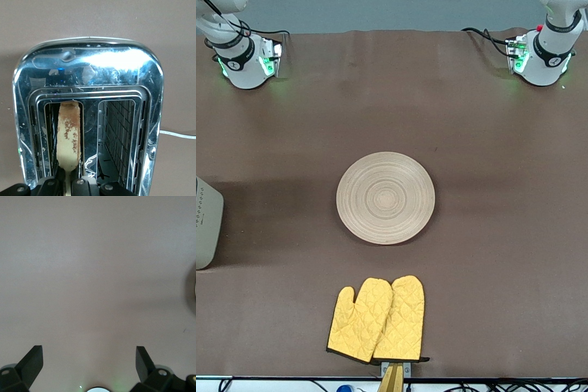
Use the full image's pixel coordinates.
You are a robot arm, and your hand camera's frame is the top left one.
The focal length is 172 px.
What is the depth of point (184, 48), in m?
0.338
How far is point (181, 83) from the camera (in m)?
0.362
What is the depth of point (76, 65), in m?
0.151
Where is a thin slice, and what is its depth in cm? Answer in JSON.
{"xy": [69, 137], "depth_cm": 13.8}
